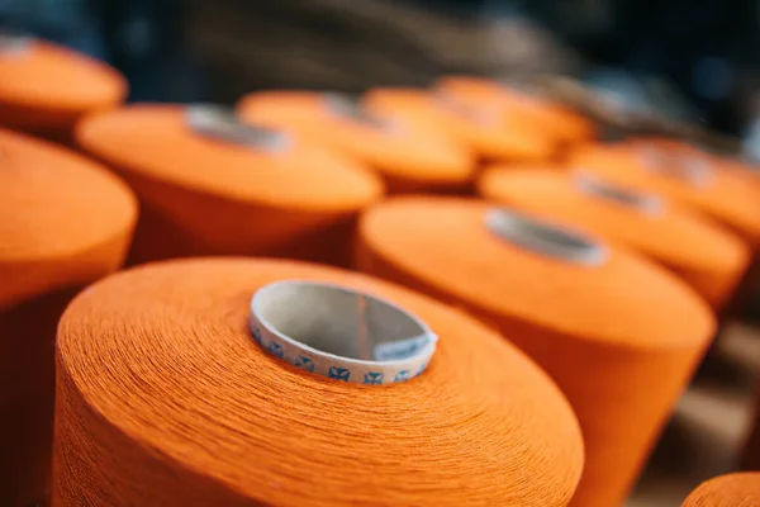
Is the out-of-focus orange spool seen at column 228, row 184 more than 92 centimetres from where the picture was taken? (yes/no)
no

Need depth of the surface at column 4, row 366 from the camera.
44.4 centimetres

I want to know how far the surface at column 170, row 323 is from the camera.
40.7 centimetres

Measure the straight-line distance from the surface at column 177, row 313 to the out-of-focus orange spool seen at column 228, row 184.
17.3 centimetres

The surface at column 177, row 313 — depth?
41.6 centimetres

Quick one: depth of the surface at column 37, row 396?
46.5 centimetres

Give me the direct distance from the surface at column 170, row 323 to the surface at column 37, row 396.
10.1 centimetres

